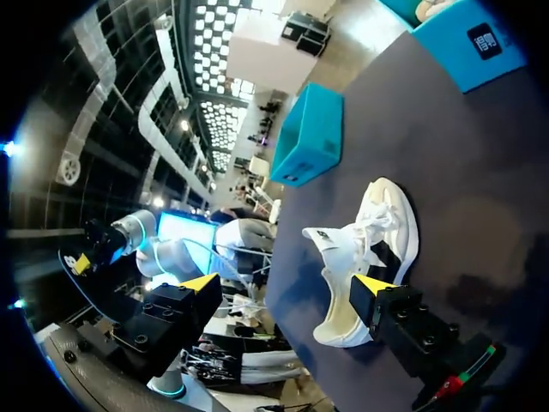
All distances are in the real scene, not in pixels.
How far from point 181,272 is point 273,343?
8.888 ft

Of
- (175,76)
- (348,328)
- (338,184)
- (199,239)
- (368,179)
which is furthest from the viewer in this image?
(175,76)

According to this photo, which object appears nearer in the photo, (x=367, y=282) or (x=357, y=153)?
(x=367, y=282)

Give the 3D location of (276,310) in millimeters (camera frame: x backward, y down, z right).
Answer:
(-750, 461, -45)

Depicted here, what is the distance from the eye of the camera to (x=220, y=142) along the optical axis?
6.810m

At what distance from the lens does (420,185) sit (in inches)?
9.37

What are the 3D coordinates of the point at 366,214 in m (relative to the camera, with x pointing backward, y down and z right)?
(-0.254, 0.005, 0.121)

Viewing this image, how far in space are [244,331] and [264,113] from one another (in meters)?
6.609

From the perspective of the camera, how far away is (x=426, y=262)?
199 millimetres

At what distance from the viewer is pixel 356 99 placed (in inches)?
18.45

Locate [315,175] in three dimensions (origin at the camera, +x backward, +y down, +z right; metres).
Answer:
(-0.651, -0.131, 0.106)

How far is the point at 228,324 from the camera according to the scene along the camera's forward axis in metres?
3.071

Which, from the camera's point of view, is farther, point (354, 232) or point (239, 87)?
point (239, 87)

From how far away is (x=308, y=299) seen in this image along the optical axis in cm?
51.2

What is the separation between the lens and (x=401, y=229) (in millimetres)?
221

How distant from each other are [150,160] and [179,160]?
58.90 inches

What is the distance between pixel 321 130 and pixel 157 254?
2.015 feet

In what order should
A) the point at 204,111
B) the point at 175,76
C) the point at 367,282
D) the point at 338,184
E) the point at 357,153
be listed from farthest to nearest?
the point at 204,111
the point at 175,76
the point at 338,184
the point at 357,153
the point at 367,282

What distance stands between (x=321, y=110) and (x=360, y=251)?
48.3cm

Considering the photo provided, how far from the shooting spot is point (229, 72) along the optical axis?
13.597ft

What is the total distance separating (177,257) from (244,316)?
3.935 metres

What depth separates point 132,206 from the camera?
4309 millimetres

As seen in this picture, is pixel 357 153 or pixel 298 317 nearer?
pixel 357 153
